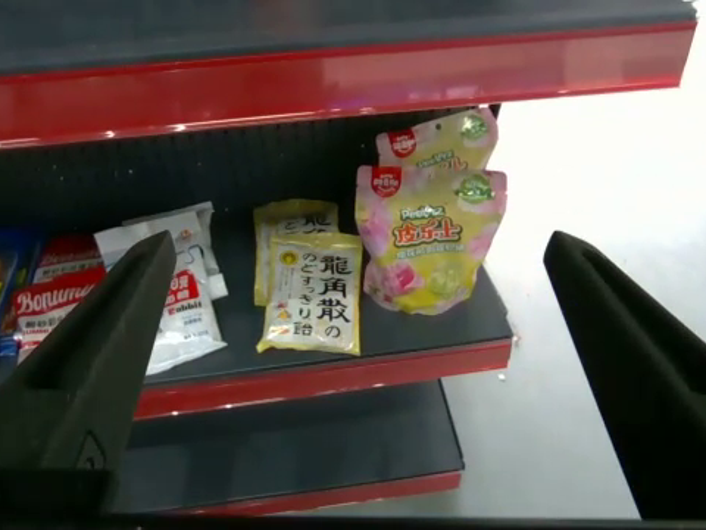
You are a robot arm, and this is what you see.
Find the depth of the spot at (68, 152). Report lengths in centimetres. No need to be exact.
roughly 64 cm

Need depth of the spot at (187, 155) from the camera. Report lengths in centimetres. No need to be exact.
roughly 70 cm

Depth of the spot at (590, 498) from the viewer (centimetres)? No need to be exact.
roughly 97 cm

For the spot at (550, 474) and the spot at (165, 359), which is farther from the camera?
the spot at (550, 474)

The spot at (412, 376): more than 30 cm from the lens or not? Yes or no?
yes

